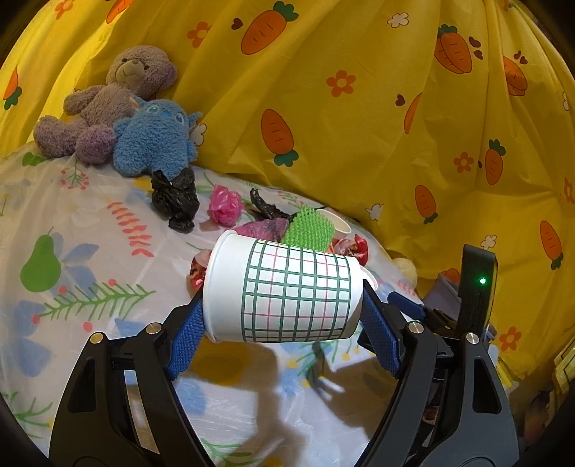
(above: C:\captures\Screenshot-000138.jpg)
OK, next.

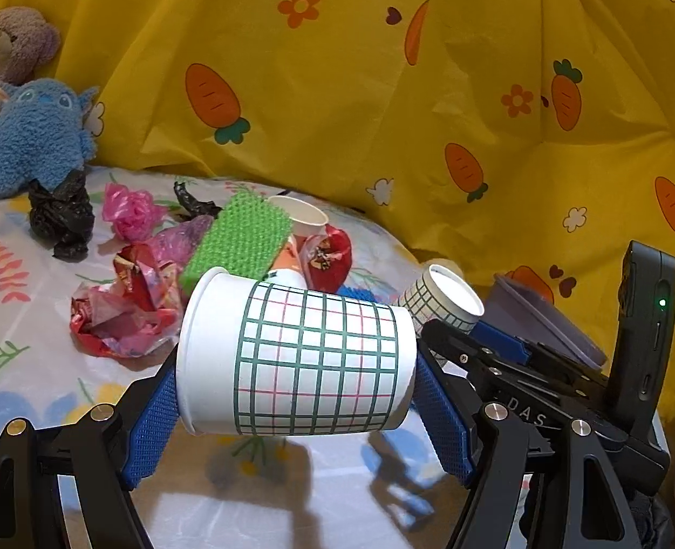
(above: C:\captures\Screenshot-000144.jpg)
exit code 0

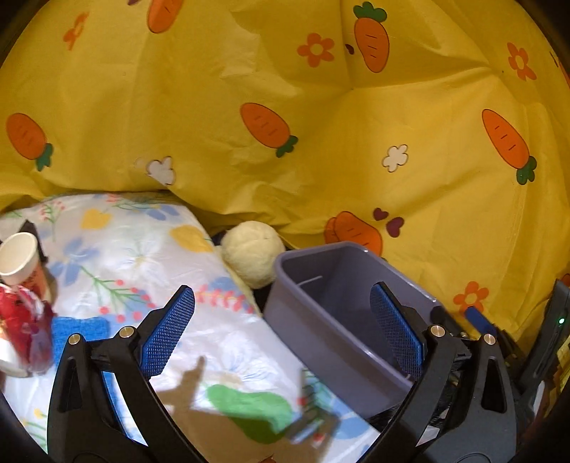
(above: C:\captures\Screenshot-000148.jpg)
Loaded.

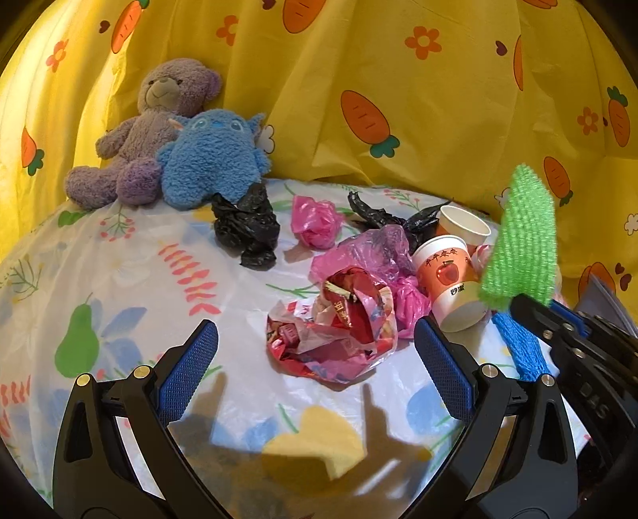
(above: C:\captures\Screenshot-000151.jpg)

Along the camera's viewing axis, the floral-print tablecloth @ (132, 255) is 0.228 meters out.
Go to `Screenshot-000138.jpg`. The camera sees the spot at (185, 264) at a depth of 0.241 meters.
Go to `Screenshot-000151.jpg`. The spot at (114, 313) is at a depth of 0.163 meters.
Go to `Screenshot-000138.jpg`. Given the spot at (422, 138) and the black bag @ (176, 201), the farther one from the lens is the spot at (422, 138).
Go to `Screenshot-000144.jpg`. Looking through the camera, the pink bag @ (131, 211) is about 0.277 meters away.
